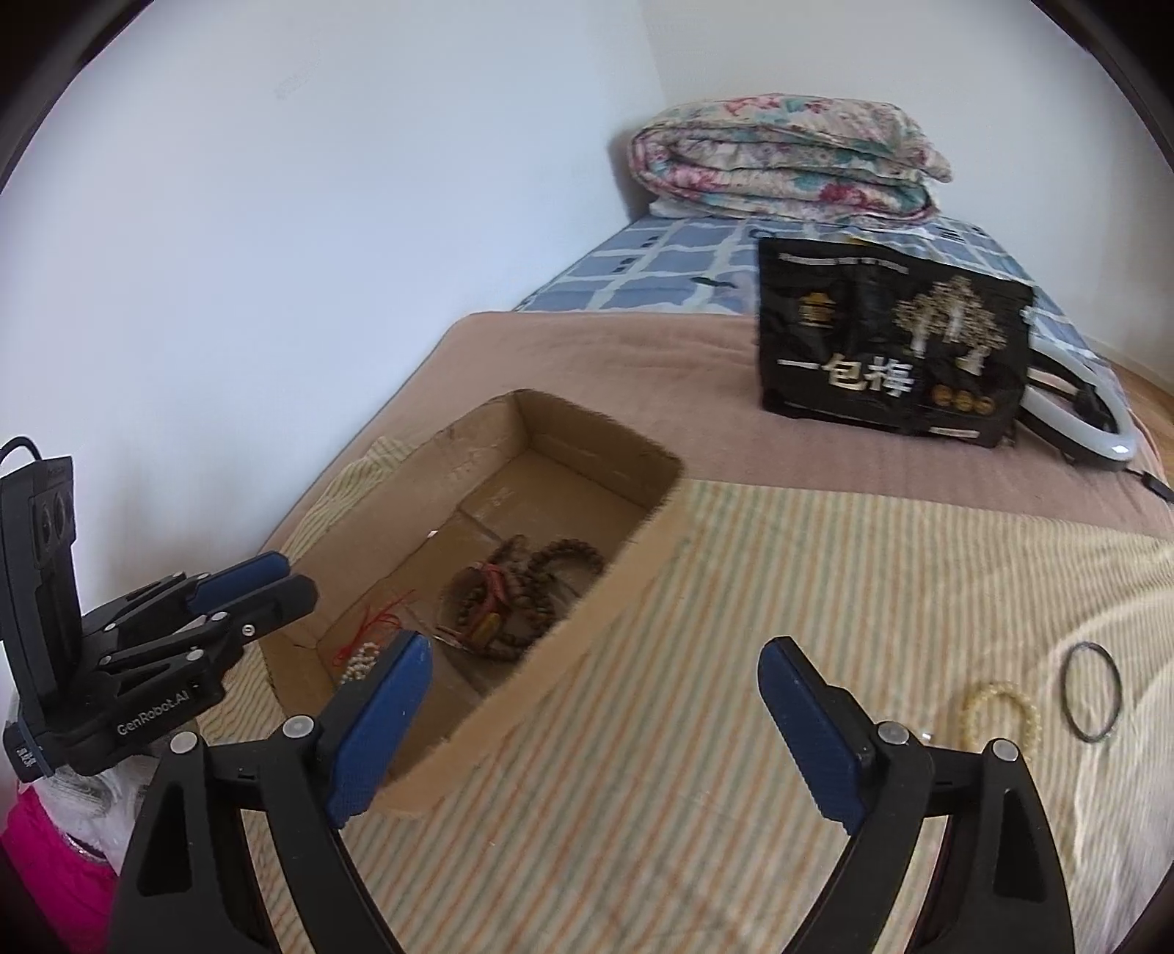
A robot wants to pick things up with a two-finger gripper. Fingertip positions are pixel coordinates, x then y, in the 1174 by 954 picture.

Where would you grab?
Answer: [[430, 647], [525, 575]]

